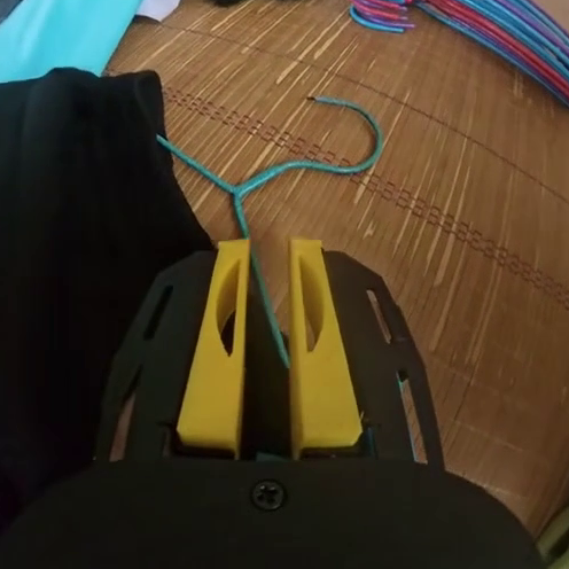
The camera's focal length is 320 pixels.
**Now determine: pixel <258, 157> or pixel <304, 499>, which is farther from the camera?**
It would be pixel <258, 157>.

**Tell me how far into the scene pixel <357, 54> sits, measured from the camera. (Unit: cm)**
Around 29.3 centimeters.

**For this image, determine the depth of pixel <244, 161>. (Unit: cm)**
Approximately 25.1 centimeters.

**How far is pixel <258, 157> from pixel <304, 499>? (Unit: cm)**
Roughly 24.9 centimeters in a straight line.

